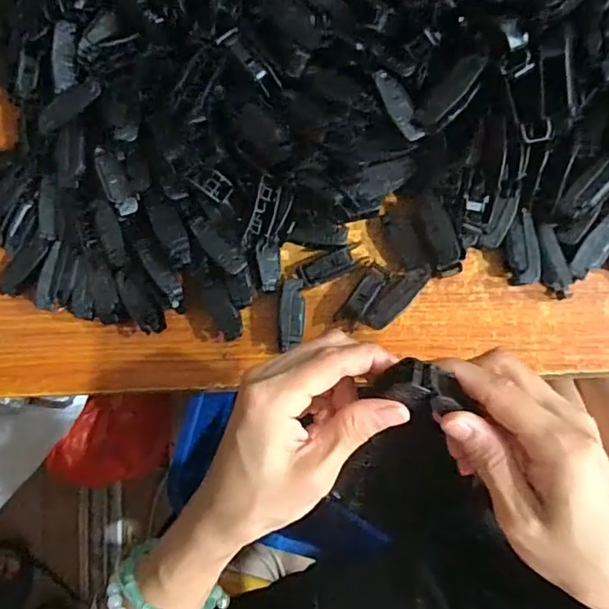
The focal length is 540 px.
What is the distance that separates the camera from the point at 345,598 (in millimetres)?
360

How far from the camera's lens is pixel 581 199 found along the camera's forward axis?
34.6 cm

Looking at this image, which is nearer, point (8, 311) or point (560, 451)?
point (560, 451)

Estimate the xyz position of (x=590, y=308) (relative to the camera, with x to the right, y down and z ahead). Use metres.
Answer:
(0.184, 0.003, 0.363)

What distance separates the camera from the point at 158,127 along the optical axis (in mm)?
322

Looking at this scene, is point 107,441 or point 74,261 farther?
point 107,441

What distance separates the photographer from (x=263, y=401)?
0.786 ft

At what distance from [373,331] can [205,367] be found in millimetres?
118

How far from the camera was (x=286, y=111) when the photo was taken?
1.066 feet

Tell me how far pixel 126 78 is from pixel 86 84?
3.0 centimetres

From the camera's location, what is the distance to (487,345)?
36.0 centimetres

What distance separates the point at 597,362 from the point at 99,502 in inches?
33.13

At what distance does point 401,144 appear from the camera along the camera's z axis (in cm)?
33.8

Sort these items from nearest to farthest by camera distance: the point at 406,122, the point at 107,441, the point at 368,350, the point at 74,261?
the point at 368,350, the point at 406,122, the point at 74,261, the point at 107,441

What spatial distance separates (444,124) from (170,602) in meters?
0.314

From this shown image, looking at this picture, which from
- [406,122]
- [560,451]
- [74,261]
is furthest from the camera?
[74,261]

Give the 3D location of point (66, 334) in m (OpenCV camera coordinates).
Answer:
(-0.173, 0.022, 0.374)

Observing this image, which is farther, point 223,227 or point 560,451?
point 223,227

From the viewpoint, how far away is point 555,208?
0.349 meters

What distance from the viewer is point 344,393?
0.280 m

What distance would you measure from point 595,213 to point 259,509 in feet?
0.895

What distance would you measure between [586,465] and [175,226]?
258 mm

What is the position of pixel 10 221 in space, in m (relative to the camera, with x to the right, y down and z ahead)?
(-0.212, -0.059, 0.371)
